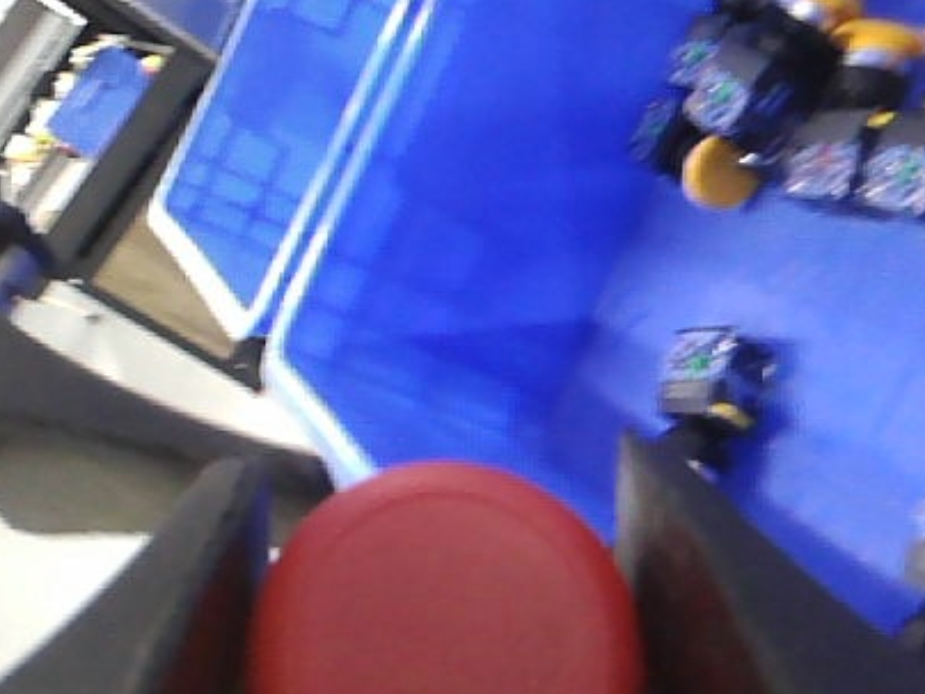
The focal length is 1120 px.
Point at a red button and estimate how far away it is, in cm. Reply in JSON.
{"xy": [445, 644], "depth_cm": 9.8}
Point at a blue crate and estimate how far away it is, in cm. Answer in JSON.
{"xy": [491, 294], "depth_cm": 58.2}
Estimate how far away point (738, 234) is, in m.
0.535
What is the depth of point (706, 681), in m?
0.087
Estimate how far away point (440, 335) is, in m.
0.576
